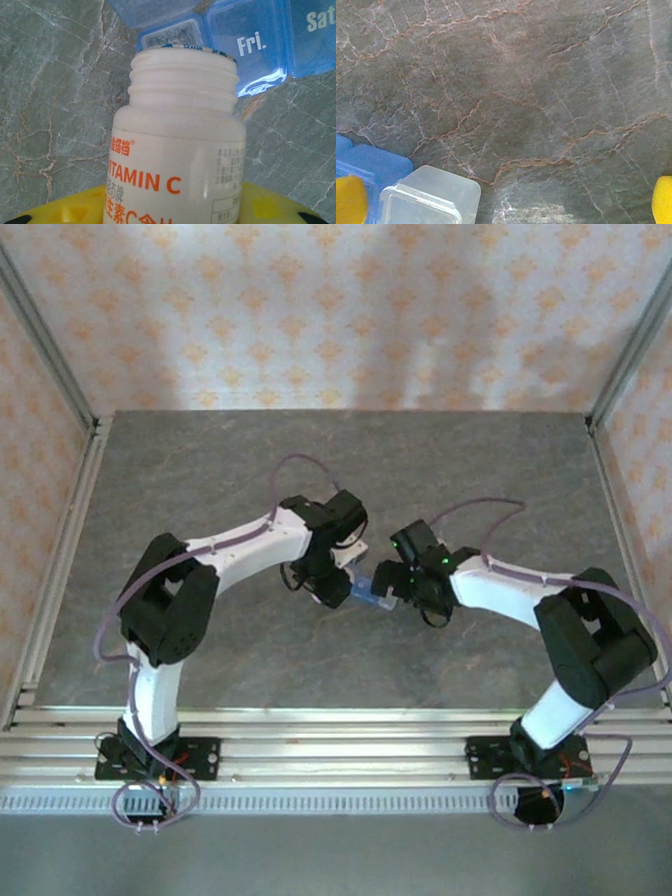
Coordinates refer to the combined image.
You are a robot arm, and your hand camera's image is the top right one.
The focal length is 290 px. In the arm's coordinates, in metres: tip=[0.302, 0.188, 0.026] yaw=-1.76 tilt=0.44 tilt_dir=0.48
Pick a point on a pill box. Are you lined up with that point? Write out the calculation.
Pill box: pixel (350, 162)
Spot straight below the gripper: (518, 175)
Error right in the picture ~ -0.055 m
Error up in the picture ~ 0.007 m
Picture right, in the arm's axes = (cos(yaw), sin(yaw)) = (cos(-1.76), sin(-1.76)) = (-0.188, -0.982)
Picture up, in the arm's axes = (-sin(yaw), cos(yaw)) = (0.982, -0.188)
Move = error right * picture right + error up * picture up = -0.055 * (-0.188, -0.982) + 0.007 * (0.982, -0.188) = (0.017, 0.053) m
Goal = tip + move = (0.302, 0.188) + (0.017, 0.053) = (0.319, 0.241) m
Distance to move = sqrt(0.017**2 + 0.053**2) = 0.056 m
Lined up (within 0.02 m)? 0.056 >= 0.02, so no
